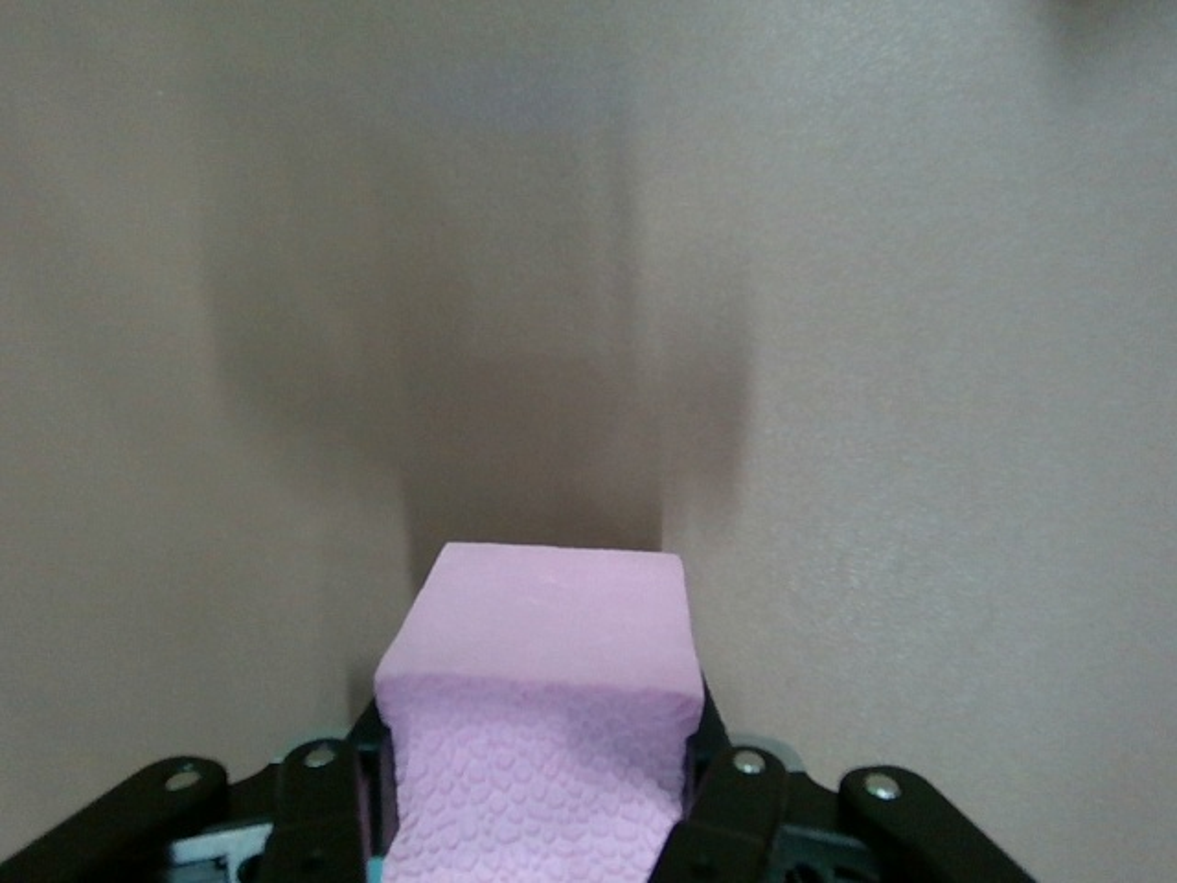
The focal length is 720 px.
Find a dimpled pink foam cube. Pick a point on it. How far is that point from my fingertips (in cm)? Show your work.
Where the fingertips would meet: at (549, 718), depth ~ 16.4 cm
Dimpled pink foam cube: at (541, 685), depth ~ 13.0 cm
Forward = object depth - fingertip depth = 13.0 - 16.4 = -3.4 cm
Right of the fingertips ~ 0.1 cm
Down from the fingertips ~ -1.9 cm
Distance = sqrt(forward**2 + right**2 + down**2) = sqrt((-3.4)**2 + 0.1**2 + (-1.9)**2) = 3.9 cm
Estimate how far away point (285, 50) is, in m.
0.183
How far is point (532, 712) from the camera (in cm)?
13.1
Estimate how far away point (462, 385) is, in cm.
19.5
